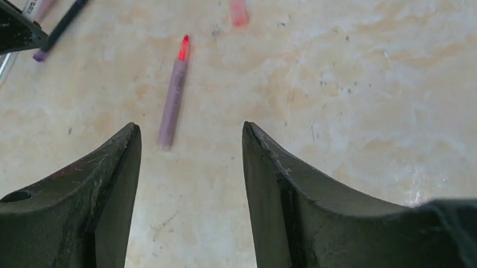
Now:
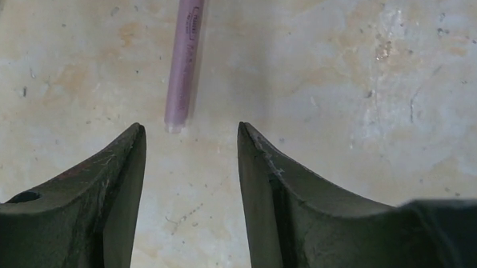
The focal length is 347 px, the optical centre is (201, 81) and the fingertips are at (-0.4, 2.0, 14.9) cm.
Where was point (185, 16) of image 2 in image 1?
[175, 76]
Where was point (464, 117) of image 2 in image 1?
[345, 136]
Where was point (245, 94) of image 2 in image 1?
[210, 127]
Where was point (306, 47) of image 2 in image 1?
[246, 96]
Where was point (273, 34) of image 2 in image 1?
[227, 89]
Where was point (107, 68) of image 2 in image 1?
[125, 113]
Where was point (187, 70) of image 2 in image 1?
[174, 108]
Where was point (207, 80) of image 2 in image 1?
[186, 118]
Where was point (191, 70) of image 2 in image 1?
[177, 110]
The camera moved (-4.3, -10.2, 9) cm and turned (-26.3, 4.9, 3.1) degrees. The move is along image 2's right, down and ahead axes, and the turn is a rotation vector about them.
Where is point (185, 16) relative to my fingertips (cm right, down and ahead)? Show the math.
Same point in image 1: (175, 76)
Lens distortion: small
Corrected for the turn = (175, 76) rotated by (26.3, -4.9, -3.1) degrees = (134, -95)
Disparity in y = -95 - 16 = -111 px
Pixels from centre = -95 - 81 = -176 px
Depth = (focal length × move down - pixels from centre × move ahead) / disparity = (347 × (-10.2) - (-176) × 9) / (-111) = (-3539.4 - (-1584)) / (-111) = -1955.4 / (-111) = 17.6 cm
Right of the camera = (x - centre x) × depth / focal length = (185 - 201) × 17.6 / 347 = -0.8 cm
Down from the camera = (y - centre y) × depth / focal length = (16 - 81) × 17.6 / 347 = -3.3 cm
Offset = (right, down, depth) - fingertips = (-0.8, -3.3, 17.6) - (-0.4, 2.0, 14.9) = (-0.4, -5.3, 2.7) cm
Between the fingers? no
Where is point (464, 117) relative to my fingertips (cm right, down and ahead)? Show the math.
Same point in image 1: (345, 136)
Lens distortion: small
Corrected for the turn = (345, 136) rotated by (26.3, -4.9, -3.1) degrees = (314, -34)
Disparity in y = -34 - 117 = -151 px
Pixels from centre = -34 - 81 = -115 px
Depth = (focal length × move down - pixels from centre × move ahead) / disparity = (347 × (-10.2) - (-115) × 9) / (-151) = (-3539.4 - (-1035)) / (-151) = -2504.4 / (-151) = 16.6 cm
Right of the camera ≈ 12.8 cm
Down from the camera ≈ 1.7 cm
Offset = (right, down, depth) - fingertips = (12.8, 1.7, 16.6) - (-0.4, 2.0, 14.9) = (13.2, -0.3, 1.7) cm
Between the fingers? no
